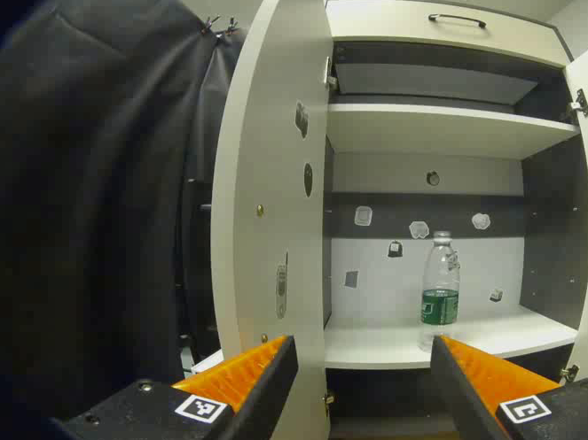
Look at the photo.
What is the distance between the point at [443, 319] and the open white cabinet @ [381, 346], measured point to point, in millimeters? 136 millimeters
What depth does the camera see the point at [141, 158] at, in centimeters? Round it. 63 centimeters
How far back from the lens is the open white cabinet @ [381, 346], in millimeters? 444 millimeters
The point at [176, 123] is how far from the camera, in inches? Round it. 28 inches
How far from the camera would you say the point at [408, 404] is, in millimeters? 450 millimeters
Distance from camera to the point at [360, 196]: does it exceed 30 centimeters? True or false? True
